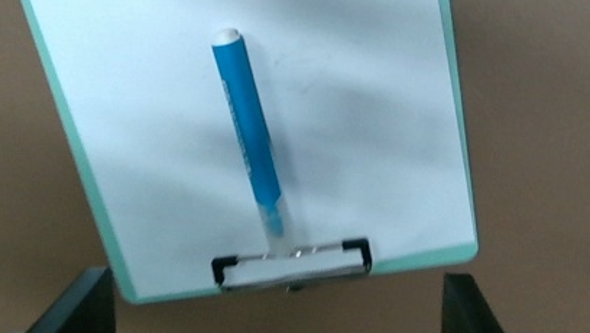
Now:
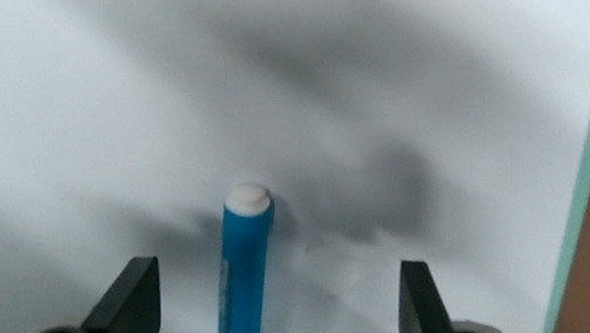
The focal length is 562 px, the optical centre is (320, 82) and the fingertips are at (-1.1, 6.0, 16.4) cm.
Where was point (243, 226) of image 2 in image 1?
[227, 53]
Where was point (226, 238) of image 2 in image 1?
[220, 67]
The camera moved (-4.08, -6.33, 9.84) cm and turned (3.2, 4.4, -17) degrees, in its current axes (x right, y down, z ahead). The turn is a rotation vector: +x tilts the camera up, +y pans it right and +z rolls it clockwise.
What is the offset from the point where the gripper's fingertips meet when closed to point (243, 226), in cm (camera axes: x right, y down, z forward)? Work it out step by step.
Same point in image 1: (227, 53)
Lens distortion: small
With the camera's turn undone = (227, 53) rotated by (-3.2, -4.4, 17) degrees = (191, 51)
Parallax in y = 51 - 226 = -175 px
Pixels from centre = 51 - 82 = -31 px
Depth = (focal length × move down - pixels from centre × move ahead) / parallax = (562 × (-6.33) - (-31) × 9.84) / (-175) = (-3557.46 - (-305.04)) / (-175) = -3252.42 / (-175) = 18.6 cm
Right of the camera = (x - centre x) × depth / focal length = (243 - 320) × 18.6 / 562 = -2.5 cm
Down from the camera = (y - centre y) × depth / focal length = (226 - 82) × 18.6 / 562 = 4.8 cm
From the fingertips = (right, down, depth) - fingertips = (-2.5, 4.8, 18.6) - (-1.1, 6.0, 16.4) = (-1.4, -1.2, 2.2) cm
If I closed now, would that point be between the fingertips? no
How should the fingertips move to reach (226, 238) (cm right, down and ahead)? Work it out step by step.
Same point in image 1: (220, 67)
Lens distortion: small
With the camera's turn undone = (220, 67) rotated by (-3.2, -4.4, 17) degrees = (180, 63)
Parallax in y = 63 - 238 = -175 px
Pixels from centre = 63 - 82 = -19 px
Depth = (focal length × move down - pixels from centre × move ahead) / parallax = (562 × (-6.33) - (-19) × 9.84) / (-175) = (-3557.46 - (-186.96)) / (-175) = -3370.5 / (-175) = 19.3 cm
Right of the camera = (x - centre x) × depth / focal length = (226 - 320) × 19.3 / 562 = -3.2 cm
Down from the camera = (y - centre y) × depth / focal length = (238 - 82) × 19.3 / 562 = 5.4 cm
From the fingertips = (right, down, depth) - fingertips = (-3.2, 5.4, 19.3) - (-1.1, 6.0, 16.4) = (-2.1, -0.6, 2.9) cm
If I closed now, would that point be between the fingertips? no
